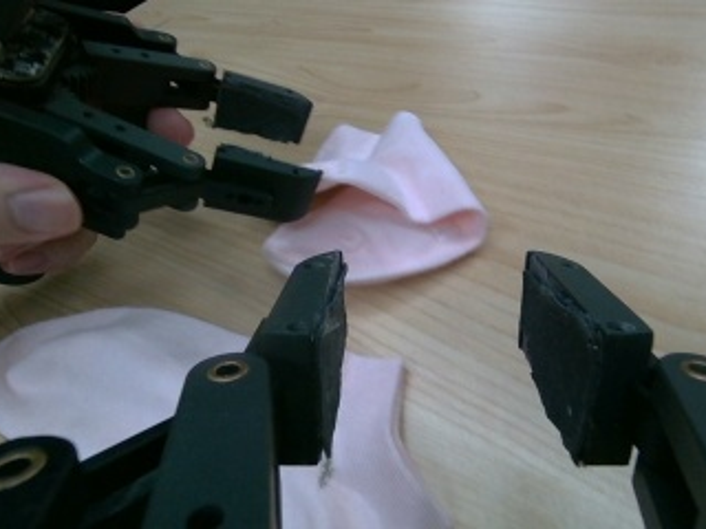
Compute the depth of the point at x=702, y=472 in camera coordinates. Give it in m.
0.052 metres
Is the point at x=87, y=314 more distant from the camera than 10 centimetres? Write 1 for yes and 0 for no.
1
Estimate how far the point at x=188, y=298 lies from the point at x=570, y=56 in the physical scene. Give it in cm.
25.0 centimetres
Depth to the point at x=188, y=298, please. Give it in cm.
22.5 centimetres
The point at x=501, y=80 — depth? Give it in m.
0.273 metres
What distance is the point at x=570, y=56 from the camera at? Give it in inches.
10.7 inches
